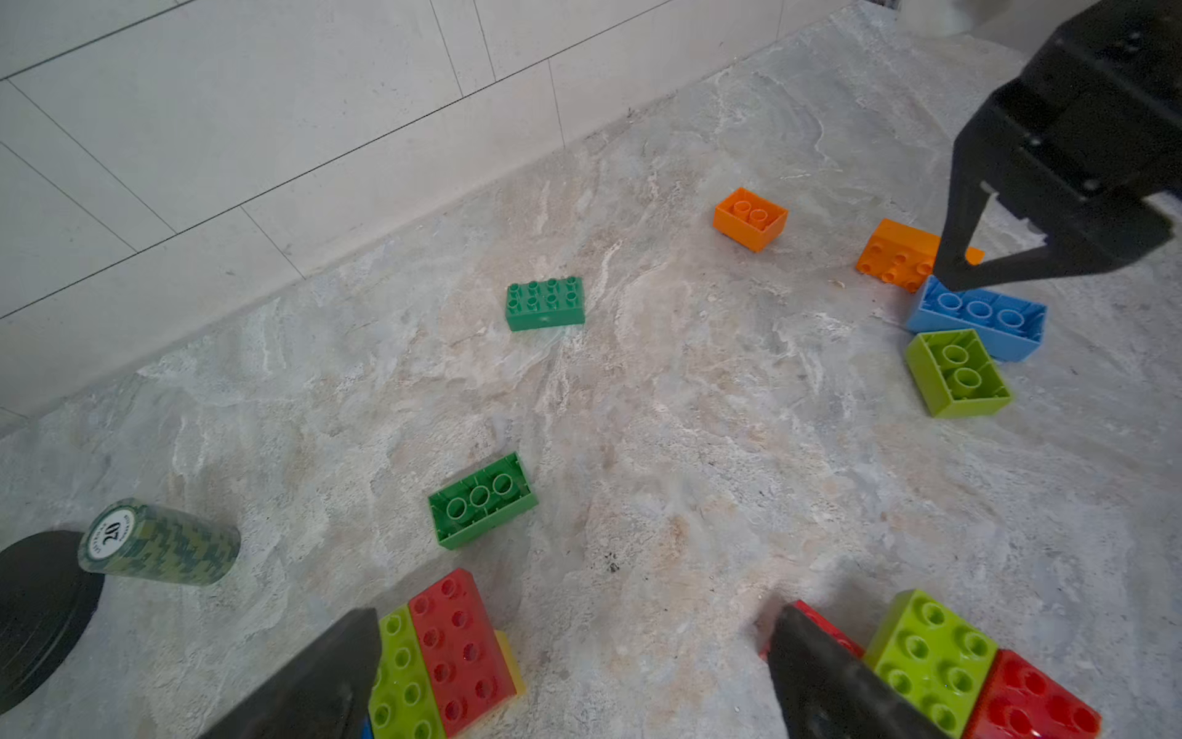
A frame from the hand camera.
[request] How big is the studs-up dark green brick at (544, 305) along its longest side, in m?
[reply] 0.063 meters.
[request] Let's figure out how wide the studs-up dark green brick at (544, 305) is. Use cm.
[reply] 3.6 centimeters.
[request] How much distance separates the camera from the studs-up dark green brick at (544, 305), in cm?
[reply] 32.8 centimeters.
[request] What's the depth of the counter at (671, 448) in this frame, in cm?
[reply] 27.3 centimeters.
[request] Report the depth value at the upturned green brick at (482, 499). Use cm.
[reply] 26.6 centimeters.
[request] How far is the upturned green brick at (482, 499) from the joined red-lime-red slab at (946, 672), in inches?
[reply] 9.3 inches.
